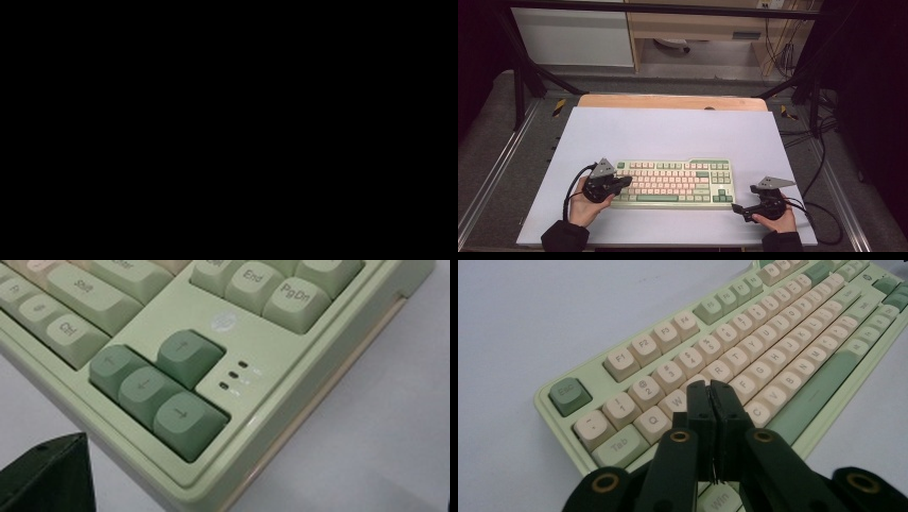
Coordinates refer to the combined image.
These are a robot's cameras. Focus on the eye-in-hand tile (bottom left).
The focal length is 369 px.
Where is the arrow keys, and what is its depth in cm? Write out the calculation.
Pixel: (161, 389)
Edge pixels: (131, 413), (162, 375)
Size in pixels = √((162 − 131)² + (413 − 375)²) = 49 px
Real size ≈ 1.6 cm
Distance from the camera = focal length × real size / size in pixels = 369 × 1.6 / 49 = 12.0 cm
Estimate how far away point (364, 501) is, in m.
0.12
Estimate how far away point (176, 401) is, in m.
0.12
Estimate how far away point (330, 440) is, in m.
0.13
